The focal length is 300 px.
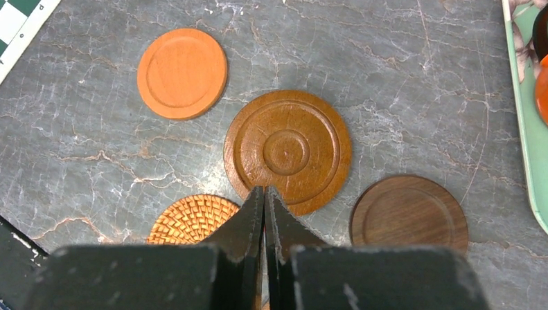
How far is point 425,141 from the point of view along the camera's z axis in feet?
0.830

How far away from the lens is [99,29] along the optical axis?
0.308m

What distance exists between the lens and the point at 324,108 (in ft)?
0.842

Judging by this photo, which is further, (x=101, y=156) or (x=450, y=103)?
(x=101, y=156)

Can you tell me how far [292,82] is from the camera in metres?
0.274

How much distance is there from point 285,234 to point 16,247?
0.340 meters

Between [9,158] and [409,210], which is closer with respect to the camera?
[409,210]

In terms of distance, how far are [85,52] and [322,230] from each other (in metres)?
0.298

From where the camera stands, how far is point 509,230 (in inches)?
9.33

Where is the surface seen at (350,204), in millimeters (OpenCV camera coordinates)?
(65, 42, 255)

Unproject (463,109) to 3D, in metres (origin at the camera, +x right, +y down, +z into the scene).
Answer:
(0.159, -0.038, 0.252)

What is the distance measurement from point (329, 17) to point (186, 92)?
0.490 ft

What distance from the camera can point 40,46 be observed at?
31.5 cm

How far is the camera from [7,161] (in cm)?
30.4

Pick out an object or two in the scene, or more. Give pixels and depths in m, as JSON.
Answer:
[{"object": "dark coaster", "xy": [409, 213], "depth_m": 0.242}, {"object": "woven coaster", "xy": [193, 219], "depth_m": 0.266}, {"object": "ringed coaster", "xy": [287, 151], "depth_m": 0.260}, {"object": "orange coaster", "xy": [182, 73], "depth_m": 0.283}]

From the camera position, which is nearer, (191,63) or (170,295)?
(170,295)

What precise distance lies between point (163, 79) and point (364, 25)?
0.633 ft

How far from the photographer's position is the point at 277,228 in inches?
3.55
